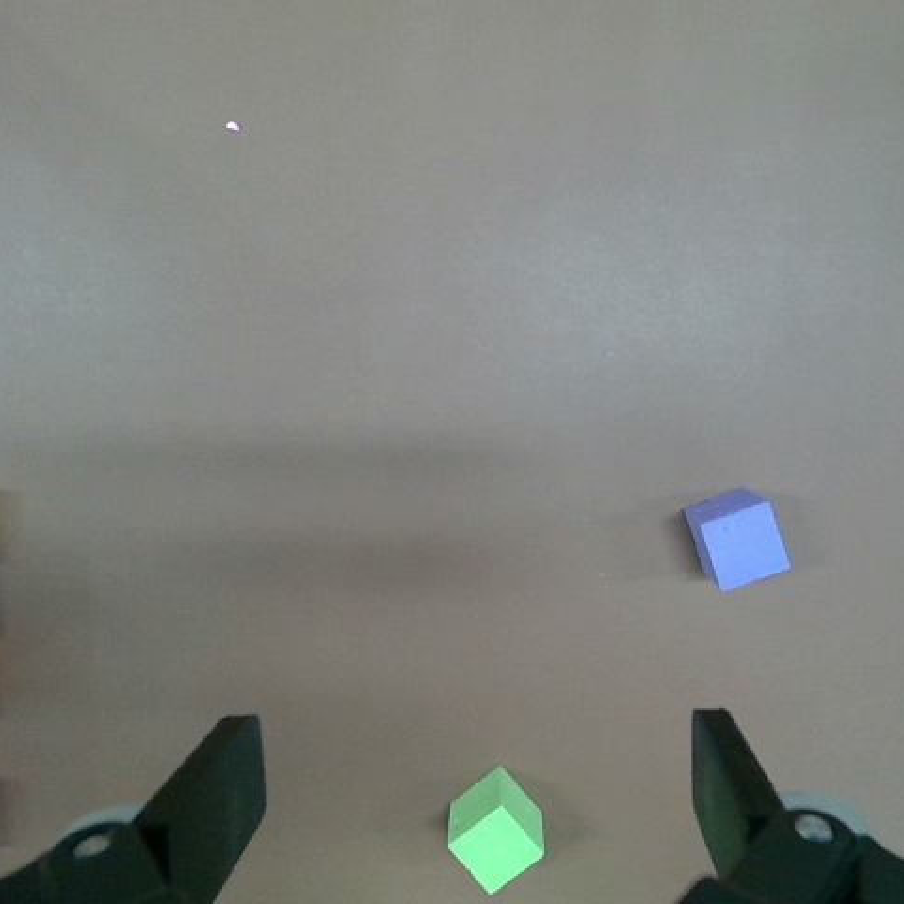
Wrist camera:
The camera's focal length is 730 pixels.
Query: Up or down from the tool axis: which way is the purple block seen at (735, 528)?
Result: down
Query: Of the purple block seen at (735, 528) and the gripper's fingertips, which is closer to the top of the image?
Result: the purple block seen at (735, 528)
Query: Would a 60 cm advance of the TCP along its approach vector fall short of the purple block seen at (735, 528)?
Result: no
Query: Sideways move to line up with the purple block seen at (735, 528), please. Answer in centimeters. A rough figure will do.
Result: right: 18 cm
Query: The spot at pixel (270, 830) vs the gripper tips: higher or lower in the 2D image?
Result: lower
